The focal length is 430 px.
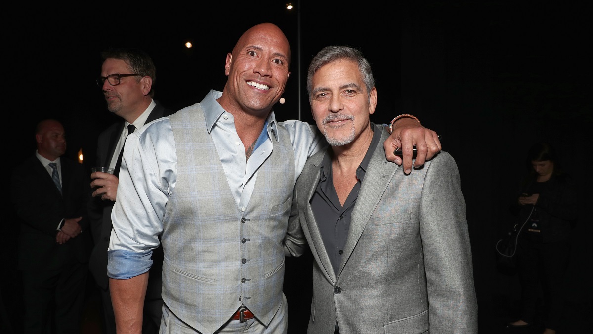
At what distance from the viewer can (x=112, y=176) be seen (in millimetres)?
2283

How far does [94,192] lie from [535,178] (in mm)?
3806

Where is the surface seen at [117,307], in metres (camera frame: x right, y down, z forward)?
(-0.70, 0.55, 1.68)

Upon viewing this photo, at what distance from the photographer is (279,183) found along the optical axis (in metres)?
1.77

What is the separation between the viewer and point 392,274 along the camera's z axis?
1560 millimetres

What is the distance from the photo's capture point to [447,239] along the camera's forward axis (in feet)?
4.85

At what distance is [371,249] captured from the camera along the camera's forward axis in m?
1.55

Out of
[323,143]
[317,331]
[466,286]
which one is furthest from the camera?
[323,143]

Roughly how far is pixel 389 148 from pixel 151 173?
2.96 ft

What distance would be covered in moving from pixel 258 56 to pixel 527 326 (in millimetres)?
3864

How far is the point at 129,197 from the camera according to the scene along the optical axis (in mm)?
1641

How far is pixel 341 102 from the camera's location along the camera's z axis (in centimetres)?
176

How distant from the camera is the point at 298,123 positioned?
83.0 inches

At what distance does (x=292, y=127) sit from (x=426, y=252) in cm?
87

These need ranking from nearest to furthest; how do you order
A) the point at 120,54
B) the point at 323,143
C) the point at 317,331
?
1. the point at 317,331
2. the point at 323,143
3. the point at 120,54

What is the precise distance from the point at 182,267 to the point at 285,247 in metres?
0.57

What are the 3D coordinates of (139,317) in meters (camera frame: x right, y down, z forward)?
(-0.62, 0.60, 1.70)

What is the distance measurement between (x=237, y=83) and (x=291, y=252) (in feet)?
2.76

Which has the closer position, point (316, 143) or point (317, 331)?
point (317, 331)

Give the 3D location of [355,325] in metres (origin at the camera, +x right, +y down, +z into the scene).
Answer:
(0.22, 0.59, 1.58)

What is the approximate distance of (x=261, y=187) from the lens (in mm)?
1694

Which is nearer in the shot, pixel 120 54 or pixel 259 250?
pixel 259 250

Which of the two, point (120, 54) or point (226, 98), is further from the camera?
point (120, 54)
